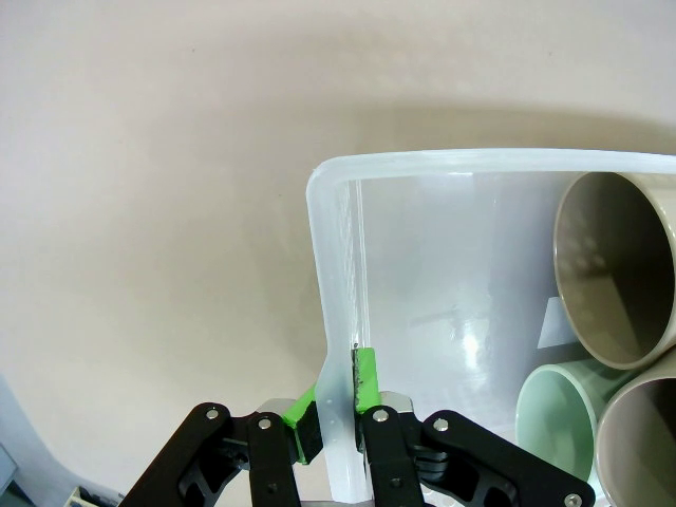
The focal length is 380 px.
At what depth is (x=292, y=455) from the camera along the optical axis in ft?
0.338

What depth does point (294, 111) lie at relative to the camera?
0.178 meters

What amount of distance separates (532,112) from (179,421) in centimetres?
32.9

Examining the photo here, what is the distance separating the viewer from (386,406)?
0.372 feet

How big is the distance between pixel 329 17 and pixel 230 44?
2.01 inches

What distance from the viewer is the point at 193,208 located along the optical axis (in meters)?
0.204

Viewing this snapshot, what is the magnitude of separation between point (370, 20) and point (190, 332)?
21.5 centimetres

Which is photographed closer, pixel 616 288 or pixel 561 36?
pixel 561 36

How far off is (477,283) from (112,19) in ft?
0.856

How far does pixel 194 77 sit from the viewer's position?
0.572ft

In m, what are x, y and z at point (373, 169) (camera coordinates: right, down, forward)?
(0.011, -0.027, 0.112)

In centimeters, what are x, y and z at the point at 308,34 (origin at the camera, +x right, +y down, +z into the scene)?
(-1.4, -10.8, 16.2)

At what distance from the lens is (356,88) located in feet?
0.562

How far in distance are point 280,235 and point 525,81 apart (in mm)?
152

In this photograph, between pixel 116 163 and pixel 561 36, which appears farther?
pixel 116 163

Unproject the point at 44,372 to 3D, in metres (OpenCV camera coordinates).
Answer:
(-0.287, 0.111, 0.285)

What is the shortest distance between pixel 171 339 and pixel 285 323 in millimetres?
87

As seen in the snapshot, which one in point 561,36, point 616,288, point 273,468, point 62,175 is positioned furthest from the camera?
point 62,175

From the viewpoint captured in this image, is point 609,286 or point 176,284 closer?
point 609,286

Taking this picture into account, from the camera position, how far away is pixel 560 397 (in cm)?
19.1

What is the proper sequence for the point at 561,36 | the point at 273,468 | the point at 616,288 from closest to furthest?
the point at 273,468
the point at 561,36
the point at 616,288

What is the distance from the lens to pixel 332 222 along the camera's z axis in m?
0.118

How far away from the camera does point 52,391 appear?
295 millimetres
